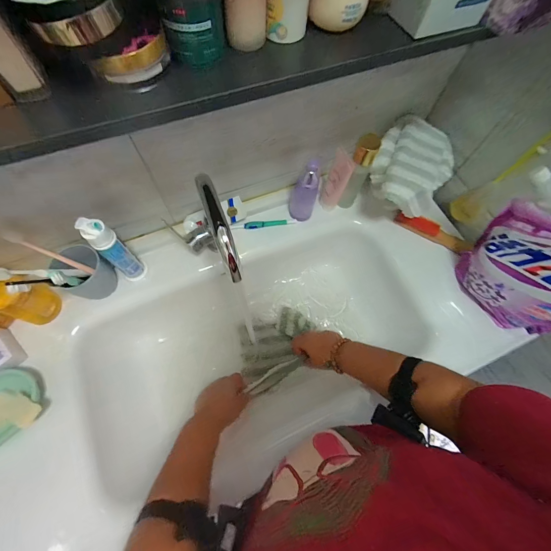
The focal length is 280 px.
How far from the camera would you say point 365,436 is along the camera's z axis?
34.7 centimetres

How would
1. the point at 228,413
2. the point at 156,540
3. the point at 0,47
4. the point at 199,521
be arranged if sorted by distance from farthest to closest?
1. the point at 228,413
2. the point at 199,521
3. the point at 156,540
4. the point at 0,47

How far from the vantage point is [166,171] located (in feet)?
1.555

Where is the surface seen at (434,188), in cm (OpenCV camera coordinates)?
(30.6, -16.7, 53.5)

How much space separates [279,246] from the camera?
0.697 m

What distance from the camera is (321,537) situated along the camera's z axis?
212mm

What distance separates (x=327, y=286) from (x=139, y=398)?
472 millimetres

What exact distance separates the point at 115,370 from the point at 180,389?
0.438 feet

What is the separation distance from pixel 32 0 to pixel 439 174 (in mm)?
569

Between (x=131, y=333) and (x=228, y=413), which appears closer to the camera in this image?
(x=228, y=413)

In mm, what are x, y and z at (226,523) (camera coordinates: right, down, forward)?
(-60, 302, 340)

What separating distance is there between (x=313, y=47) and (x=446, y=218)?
48.5cm

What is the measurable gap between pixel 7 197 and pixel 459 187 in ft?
2.721

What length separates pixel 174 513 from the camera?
35.5cm

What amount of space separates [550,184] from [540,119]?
0.476ft

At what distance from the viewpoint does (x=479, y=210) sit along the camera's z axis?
59.9 centimetres

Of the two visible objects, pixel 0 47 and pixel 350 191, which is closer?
pixel 0 47

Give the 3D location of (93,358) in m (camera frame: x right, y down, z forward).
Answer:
(-0.334, 0.151, 0.511)

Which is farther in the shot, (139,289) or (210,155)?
(139,289)

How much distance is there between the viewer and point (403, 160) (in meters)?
0.525

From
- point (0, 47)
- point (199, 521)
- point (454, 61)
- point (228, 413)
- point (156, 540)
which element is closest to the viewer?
point (0, 47)

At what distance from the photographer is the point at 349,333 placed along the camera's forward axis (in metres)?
0.656

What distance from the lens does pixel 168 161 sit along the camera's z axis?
46.0 cm
